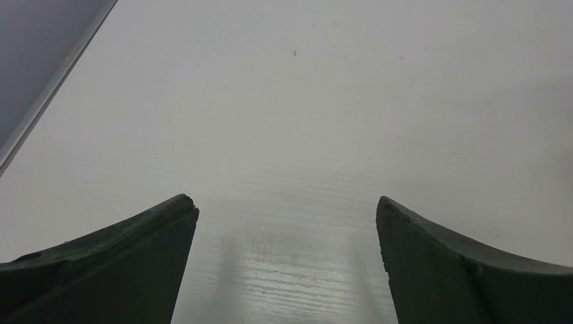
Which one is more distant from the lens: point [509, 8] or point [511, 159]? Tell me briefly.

Given point [509, 8] and point [511, 159], the farther one from the lens is point [509, 8].

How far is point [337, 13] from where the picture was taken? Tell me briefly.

In this image, the depth of point [337, 13] is roughly 295 millimetres.

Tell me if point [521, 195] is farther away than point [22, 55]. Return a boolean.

false

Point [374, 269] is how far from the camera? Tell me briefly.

The range from the camera to point [374, 269] is 180 millimetres.

